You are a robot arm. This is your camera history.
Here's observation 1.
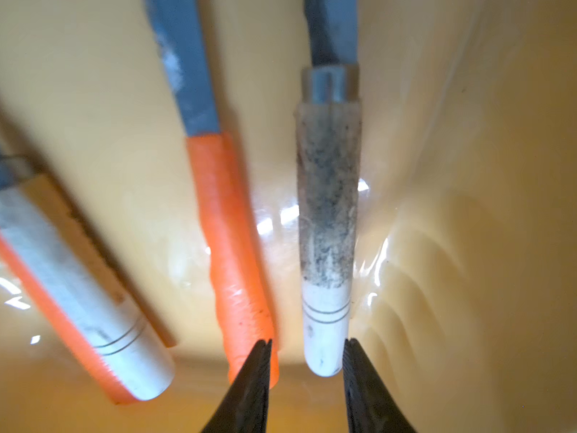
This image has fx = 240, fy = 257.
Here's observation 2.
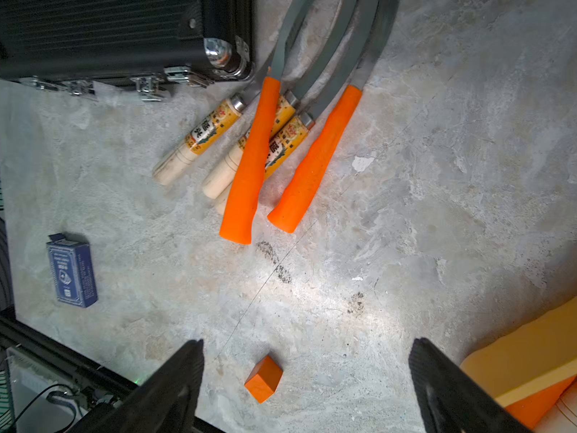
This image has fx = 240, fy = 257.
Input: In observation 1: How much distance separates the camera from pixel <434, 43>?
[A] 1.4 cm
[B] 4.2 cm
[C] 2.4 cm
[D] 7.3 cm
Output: D
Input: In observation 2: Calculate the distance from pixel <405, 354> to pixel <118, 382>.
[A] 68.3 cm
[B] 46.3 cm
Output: B
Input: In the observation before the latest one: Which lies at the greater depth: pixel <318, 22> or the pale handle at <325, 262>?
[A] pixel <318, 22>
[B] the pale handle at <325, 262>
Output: B
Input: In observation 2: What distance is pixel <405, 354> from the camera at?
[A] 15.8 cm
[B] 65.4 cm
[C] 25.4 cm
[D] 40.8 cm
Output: C
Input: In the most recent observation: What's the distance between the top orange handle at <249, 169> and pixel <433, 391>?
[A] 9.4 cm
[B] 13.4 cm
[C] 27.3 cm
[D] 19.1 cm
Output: D
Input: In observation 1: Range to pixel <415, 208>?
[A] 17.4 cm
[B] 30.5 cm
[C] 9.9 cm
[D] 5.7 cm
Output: C
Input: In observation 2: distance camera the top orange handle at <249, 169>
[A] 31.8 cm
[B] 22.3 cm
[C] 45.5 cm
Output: B
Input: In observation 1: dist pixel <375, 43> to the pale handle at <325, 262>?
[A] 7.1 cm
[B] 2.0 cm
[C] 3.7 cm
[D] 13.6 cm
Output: A
